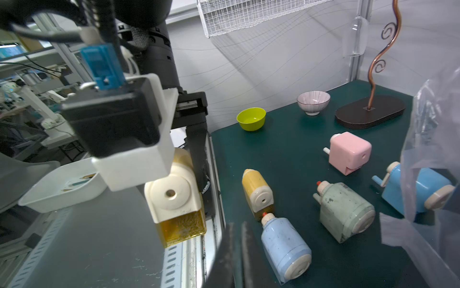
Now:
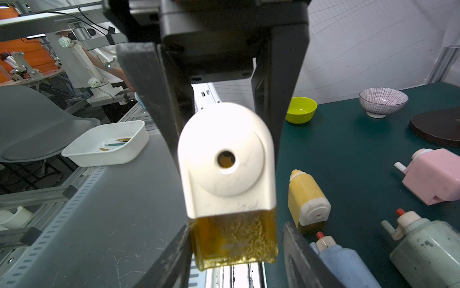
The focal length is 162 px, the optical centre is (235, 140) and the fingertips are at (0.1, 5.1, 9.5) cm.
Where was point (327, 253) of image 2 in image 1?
[267, 224]
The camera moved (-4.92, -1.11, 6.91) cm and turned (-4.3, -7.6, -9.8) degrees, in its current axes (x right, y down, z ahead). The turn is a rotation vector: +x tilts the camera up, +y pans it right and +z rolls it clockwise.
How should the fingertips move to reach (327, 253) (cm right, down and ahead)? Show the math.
In image 1: (267, 224)
Lens distortion: small
With the camera's turn undone = (267, 224) rotated by (4.3, 7.6, 9.8) degrees = (274, 217)
Disparity in x = 274 - 327 = -53 px
Pixels from centre = 274 - 235 = 39 px
Depth = (focal length × move right - pixels from centre × move ahead) / disparity = (162 × (-4.92) - 39 × 6.91) / (-53) = (-797.04 - 269.49) / (-53) = -1066.53 / (-53) = 20.1 cm
Right of the camera ≈ 11.3 cm
Down from the camera ≈ 13.0 cm
Offset = (right, down, depth) - fingertips = (11.3, 13.0, 20.1) - (0.1, 5.1, 9.5) = (11.2, 7.9, 10.6) cm
If I closed now, would that point be between the fingertips? no
